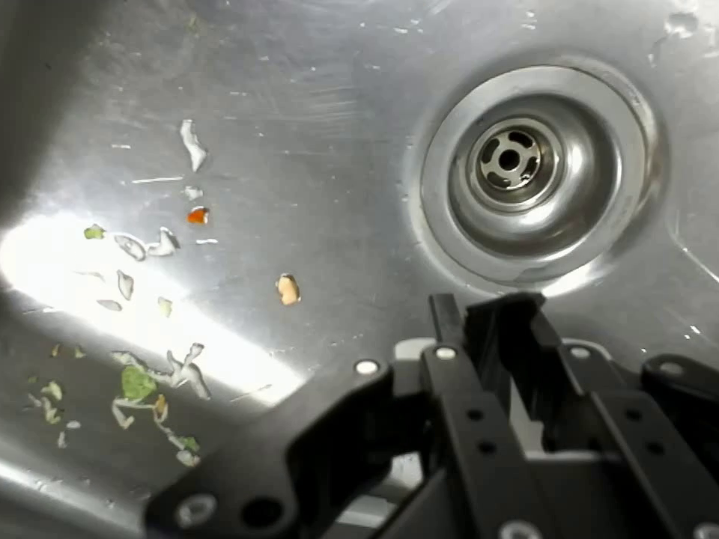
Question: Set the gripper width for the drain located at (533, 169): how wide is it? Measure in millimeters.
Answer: 110 millimeters

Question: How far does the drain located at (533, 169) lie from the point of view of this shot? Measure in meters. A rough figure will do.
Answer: 0.28 meters

